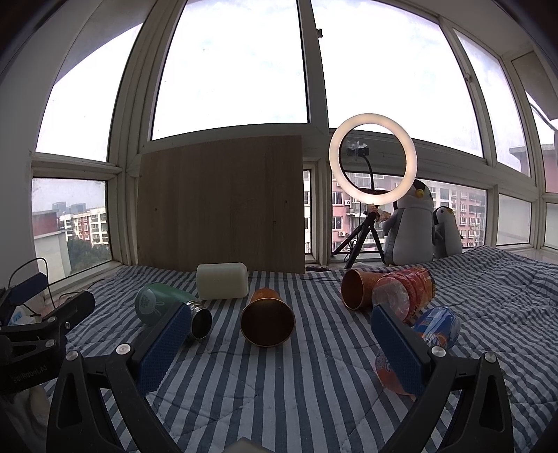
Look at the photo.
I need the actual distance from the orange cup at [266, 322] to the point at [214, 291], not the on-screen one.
14.7 cm
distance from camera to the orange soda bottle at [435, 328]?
17.3 cm
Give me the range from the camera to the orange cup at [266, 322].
29.2 cm
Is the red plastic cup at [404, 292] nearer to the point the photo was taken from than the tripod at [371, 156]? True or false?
true
